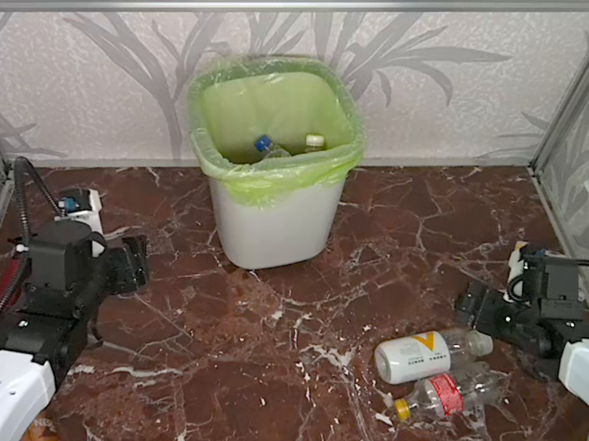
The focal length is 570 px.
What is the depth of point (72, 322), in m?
0.595
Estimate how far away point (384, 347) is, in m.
0.908
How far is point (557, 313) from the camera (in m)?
0.694
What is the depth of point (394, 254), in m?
1.095
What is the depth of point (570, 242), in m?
1.167
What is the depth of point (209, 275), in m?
1.060
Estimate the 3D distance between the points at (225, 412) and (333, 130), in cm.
48.7
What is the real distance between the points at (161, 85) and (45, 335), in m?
0.684
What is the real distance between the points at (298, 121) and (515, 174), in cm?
52.6
